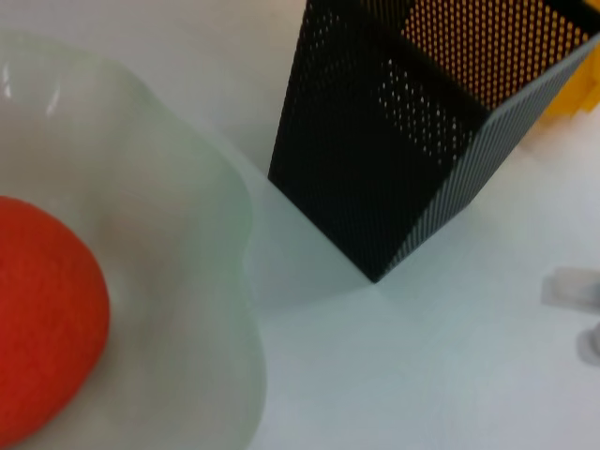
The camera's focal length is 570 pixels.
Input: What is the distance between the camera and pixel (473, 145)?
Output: 16.8 centimetres.
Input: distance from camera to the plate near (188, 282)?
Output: 19.5 centimetres.
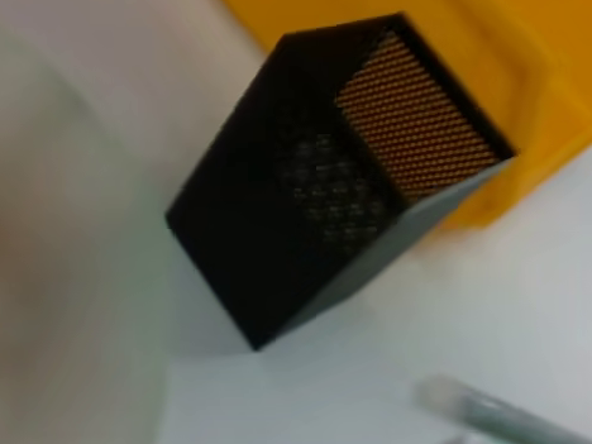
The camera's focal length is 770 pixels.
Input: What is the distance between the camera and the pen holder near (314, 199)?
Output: 27.0 centimetres.
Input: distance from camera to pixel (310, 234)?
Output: 27.5 centimetres.
